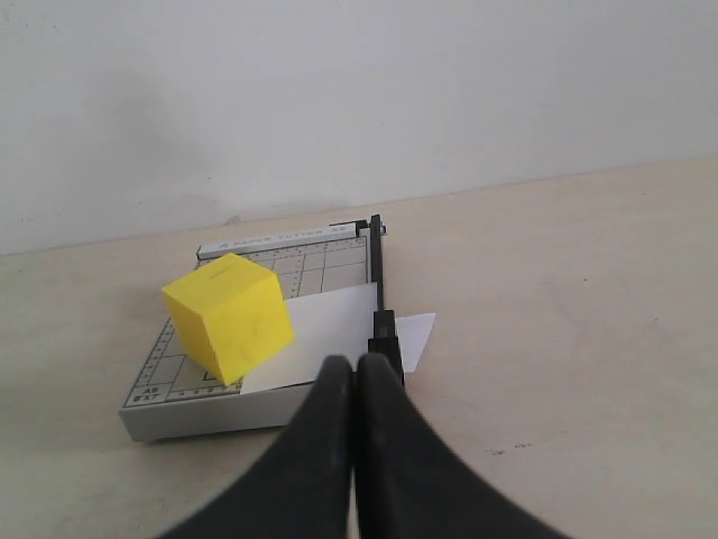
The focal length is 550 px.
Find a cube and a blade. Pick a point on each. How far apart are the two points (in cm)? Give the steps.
Cube: at (230, 318), depth ~ 37.1 cm
Blade: at (378, 264), depth ~ 48.6 cm
Difference across the image ~ 10.9 cm
Depth difference = 48.6 - 37.1 = 11.5 cm
Distance = sqrt(difference across the image**2 + depth difference**2) = sqrt(10.9**2 + 11.5**2) = 15.8 cm
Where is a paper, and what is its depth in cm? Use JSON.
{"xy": [414, 335], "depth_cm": 46.1}
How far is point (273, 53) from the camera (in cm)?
61.7
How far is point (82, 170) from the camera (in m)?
0.700
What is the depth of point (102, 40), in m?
0.618
